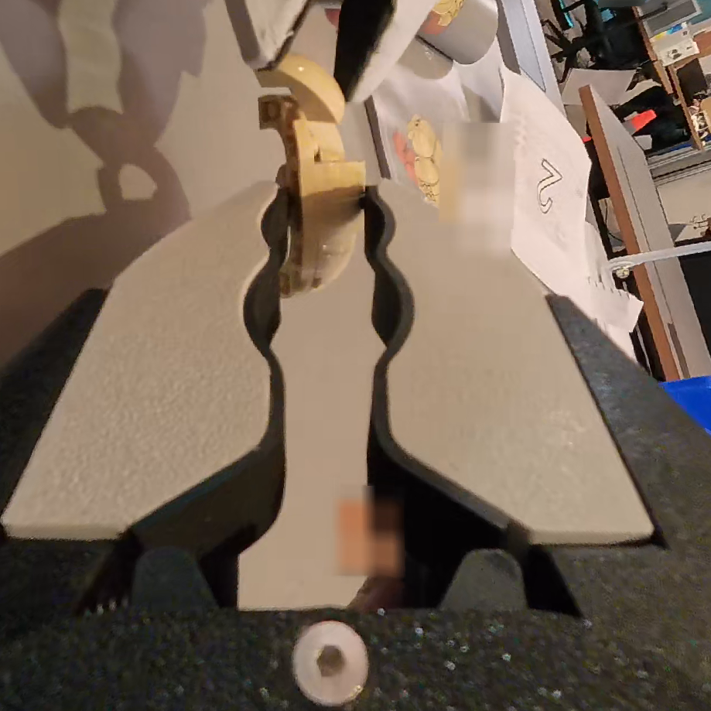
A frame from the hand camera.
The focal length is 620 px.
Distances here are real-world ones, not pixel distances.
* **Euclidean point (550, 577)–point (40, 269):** 12.3 centimetres
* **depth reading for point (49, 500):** 6.8 centimetres
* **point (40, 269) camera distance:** 13.9 centimetres
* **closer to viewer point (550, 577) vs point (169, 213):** point (550, 577)
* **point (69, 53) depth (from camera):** 15.2 centimetres
